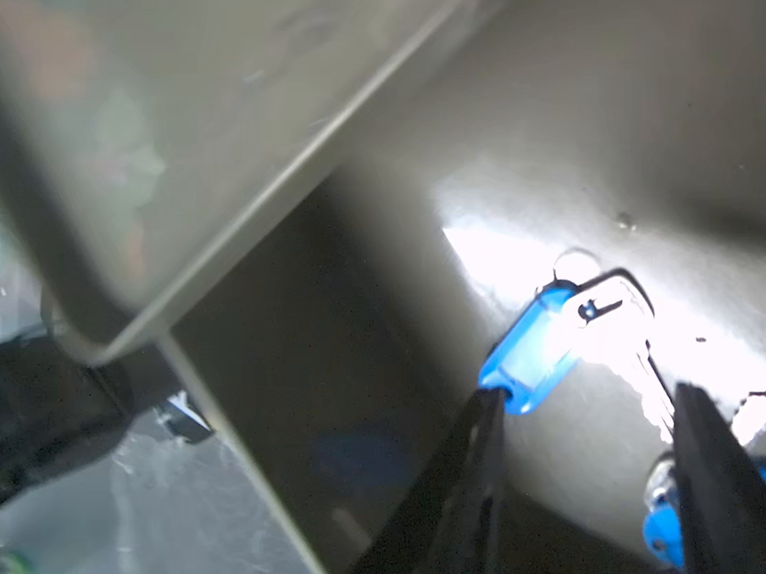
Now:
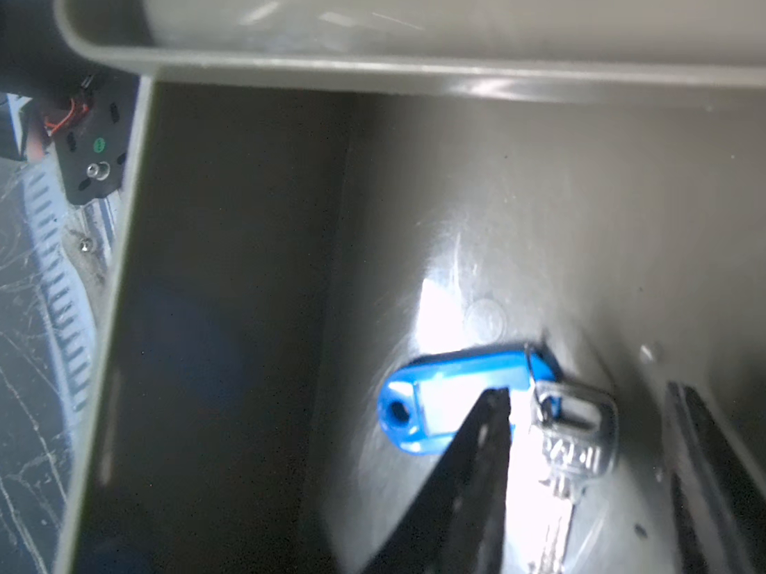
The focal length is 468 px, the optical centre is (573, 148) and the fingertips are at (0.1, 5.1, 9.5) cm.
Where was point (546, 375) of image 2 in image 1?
[568, 295]
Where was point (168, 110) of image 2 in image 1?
[193, 342]
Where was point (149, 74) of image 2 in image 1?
[160, 331]
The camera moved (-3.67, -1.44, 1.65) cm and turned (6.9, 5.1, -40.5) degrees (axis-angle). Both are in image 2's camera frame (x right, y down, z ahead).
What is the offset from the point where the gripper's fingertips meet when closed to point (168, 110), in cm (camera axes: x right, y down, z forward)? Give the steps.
Match in image 1: (193, 342)
Lens distortion: small, but non-square pixels can throw off triangulation
Depth ~ 9.1 cm
Right of the camera = (x - centre x) * depth / focal length = (168 - 573) * 9.1 / 468 = -7.9 cm
Down from the camera = (y - centre y) * depth / focal length = (110 - 148) * 9.1 / 468 = -0.7 cm
Offset = (right, down, depth) - fingertips = (-7.9, -0.7, 9.1) - (0.1, 5.1, 9.5) = (-8.0, -5.8, -0.4) cm
If I closed now, would that point be between the fingertips? no
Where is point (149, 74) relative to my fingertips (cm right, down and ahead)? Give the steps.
Match in image 1: (160, 331)
Lens distortion: small, but non-square pixels can throw off triangulation
Depth ~ 8.2 cm
Right of the camera = (x - centre x) * depth / focal length = (149 - 573) * 8.2 / 468 = -7.4 cm
Down from the camera = (y - centre y) * depth / focal length = (74 - 148) * 8.2 / 468 = -1.3 cm
Offset = (right, down, depth) - fingertips = (-7.4, -1.3, 8.2) - (0.1, 5.1, 9.5) = (-7.5, -6.4, -1.3) cm
If I closed now, would that point be between the fingertips? no
